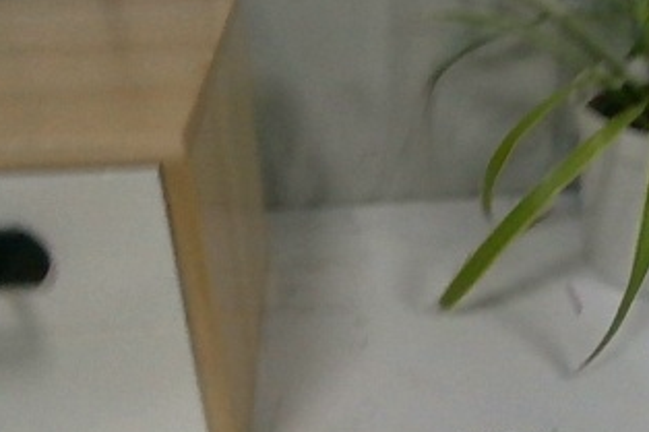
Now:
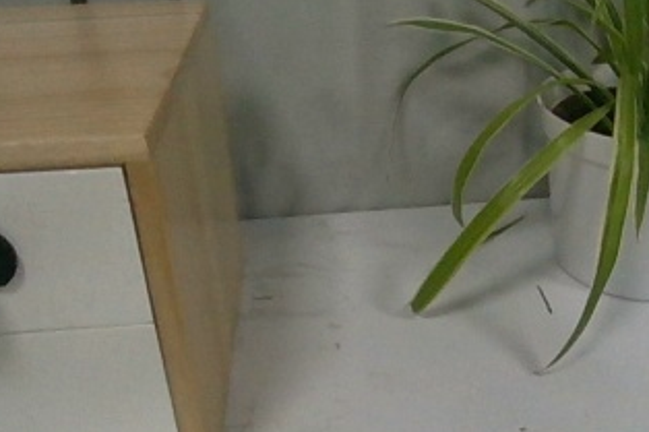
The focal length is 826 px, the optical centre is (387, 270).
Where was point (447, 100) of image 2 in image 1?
[477, 93]
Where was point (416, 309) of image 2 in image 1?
[445, 306]
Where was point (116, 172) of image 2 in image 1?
[152, 173]
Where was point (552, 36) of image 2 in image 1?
[587, 29]
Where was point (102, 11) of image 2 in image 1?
[131, 2]
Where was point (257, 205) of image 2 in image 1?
[283, 196]
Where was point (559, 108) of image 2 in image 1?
[592, 103]
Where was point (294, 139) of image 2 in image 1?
[321, 131]
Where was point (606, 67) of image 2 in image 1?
[641, 62]
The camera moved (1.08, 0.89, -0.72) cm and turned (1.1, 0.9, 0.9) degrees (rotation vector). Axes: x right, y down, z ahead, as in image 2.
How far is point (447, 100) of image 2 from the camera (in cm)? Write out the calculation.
In image 1: (477, 93)
Lens distortion: small
Without the rotation = (477, 93) rotated by (-1.1, -0.9, -0.9) degrees = (461, 109)
Shift in x = 461 - 447 = 14 px
Pixels from centre = 461 - 387 = 74 px
Depth = (focal length * move right - pixels from centre * move ahead) / shift = (826 * 1.08 - 74 * (-0.72)) / 14 = (892.08 - (-53.28)) / 14 = 945.36 / 14 = 67.5 cm
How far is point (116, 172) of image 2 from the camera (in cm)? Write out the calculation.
In image 1: (152, 173)
Lens distortion: small
Without the rotation = (152, 173) rotated by (-1.1, -0.9, -0.9) degrees = (137, 192)
Shift in x = 137 - 116 = 21 px
Pixels from centre = 137 - 387 = -250 px
Depth = (focal length * move right - pixels from centre * move ahead) / shift = (826 * 1.08 - (-250) * (-0.72)) / 21 = (892.08 - 180) / 21 = 712.08 / 21 = 33.9 cm
